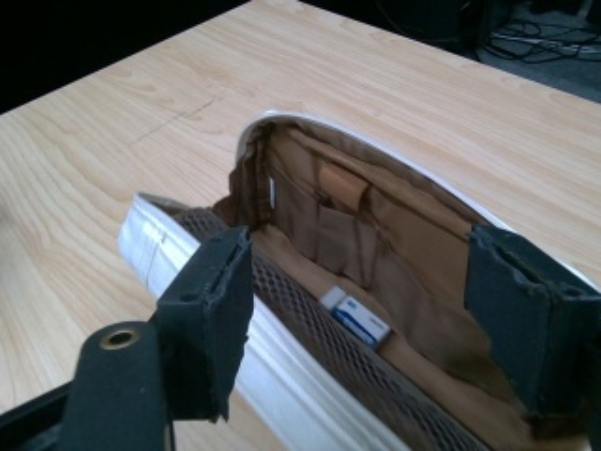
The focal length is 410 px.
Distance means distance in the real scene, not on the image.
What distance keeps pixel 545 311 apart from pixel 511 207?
0.816 feet

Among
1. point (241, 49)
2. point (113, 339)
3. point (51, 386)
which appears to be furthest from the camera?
point (241, 49)

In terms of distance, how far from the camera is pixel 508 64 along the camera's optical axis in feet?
5.189

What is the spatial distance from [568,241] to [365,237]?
15.4 centimetres

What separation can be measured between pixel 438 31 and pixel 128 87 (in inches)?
53.42

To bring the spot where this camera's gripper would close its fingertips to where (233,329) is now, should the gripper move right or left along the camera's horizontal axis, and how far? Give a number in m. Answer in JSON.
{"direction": "left", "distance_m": 0.029}

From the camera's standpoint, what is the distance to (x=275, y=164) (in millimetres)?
242

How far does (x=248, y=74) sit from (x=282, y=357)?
1.215 ft

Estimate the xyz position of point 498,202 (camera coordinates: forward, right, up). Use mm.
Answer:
(293, 147, 17)

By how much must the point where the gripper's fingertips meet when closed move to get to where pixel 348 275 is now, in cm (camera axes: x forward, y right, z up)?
(14.4, 1.4, -2.5)

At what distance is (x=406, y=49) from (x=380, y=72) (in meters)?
0.055

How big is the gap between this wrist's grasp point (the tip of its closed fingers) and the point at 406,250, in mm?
93

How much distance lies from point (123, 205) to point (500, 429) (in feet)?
0.977

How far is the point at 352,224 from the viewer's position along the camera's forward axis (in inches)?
8.54

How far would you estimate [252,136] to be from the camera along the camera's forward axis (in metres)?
0.233

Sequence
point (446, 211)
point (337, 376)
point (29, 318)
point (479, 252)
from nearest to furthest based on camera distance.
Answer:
1. point (479, 252)
2. point (337, 376)
3. point (446, 211)
4. point (29, 318)

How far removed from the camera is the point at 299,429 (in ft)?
0.428

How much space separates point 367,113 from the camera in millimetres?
375

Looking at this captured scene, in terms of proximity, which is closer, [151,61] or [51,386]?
[51,386]

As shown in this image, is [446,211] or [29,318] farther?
[29,318]

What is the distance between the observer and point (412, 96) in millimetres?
386

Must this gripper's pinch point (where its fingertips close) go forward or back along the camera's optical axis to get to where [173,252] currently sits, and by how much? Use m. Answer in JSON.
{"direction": "forward", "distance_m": 0.061}

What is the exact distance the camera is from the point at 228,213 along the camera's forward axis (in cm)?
26.1

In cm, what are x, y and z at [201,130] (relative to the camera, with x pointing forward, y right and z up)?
(38.5, -9.1, 8.8)

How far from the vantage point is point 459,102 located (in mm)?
374

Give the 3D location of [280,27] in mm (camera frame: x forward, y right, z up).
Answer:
(505, -24, 245)

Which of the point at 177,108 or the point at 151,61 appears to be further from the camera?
the point at 151,61
